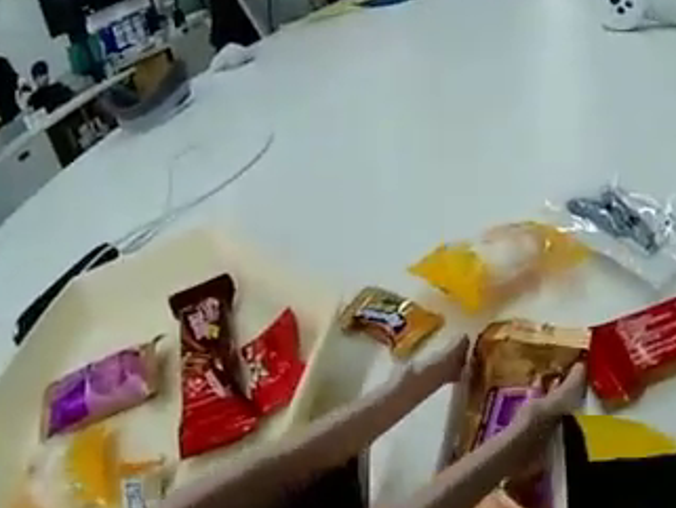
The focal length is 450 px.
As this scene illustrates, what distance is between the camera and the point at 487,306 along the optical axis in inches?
7.03

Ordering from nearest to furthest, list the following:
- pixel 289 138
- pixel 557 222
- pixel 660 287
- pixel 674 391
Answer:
pixel 674 391
pixel 660 287
pixel 557 222
pixel 289 138

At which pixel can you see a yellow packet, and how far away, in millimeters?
(498,260), 170 millimeters

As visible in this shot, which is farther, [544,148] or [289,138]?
[289,138]

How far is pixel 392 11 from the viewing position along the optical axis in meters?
0.95

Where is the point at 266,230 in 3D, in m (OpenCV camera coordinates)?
(-0.048, -0.014, 0.291)

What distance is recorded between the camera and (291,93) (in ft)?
1.80

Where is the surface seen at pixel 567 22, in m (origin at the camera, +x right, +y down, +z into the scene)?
(0.310, -0.331, 0.505)

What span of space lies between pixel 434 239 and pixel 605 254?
8.9 centimetres

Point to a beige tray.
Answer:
[7,450]

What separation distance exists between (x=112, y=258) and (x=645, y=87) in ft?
1.51

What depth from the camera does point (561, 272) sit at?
17.7 cm

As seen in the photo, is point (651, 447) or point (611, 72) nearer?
point (651, 447)

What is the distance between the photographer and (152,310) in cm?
23.8

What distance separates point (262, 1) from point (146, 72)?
11.162ft

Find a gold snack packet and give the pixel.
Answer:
(506,412)

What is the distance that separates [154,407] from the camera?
186 mm

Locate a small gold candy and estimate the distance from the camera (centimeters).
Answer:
[390, 317], 18.3 centimeters

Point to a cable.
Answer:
[209, 194]

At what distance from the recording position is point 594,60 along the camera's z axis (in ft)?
1.19

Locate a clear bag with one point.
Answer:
(624, 218)

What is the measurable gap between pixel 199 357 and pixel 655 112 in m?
0.33

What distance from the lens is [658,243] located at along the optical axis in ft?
0.51
